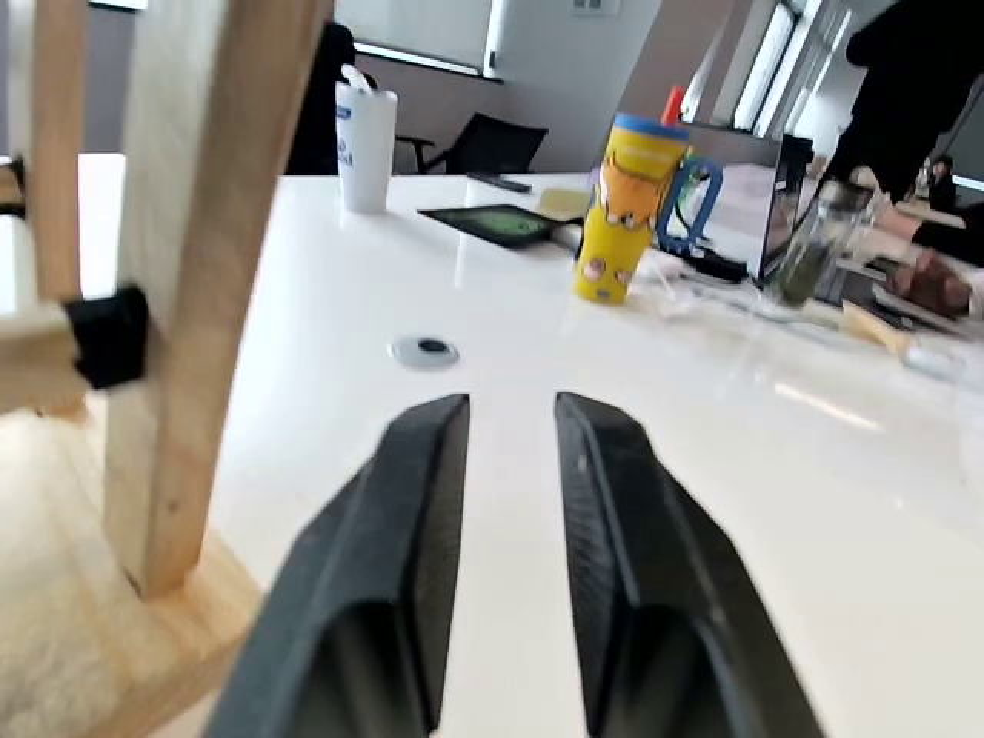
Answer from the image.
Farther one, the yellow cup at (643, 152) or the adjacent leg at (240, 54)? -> The more distant is the yellow cup.
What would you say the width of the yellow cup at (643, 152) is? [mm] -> Probably around 76 mm.
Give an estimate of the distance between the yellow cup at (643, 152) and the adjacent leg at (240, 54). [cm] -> Around 49.0 cm, point to point.
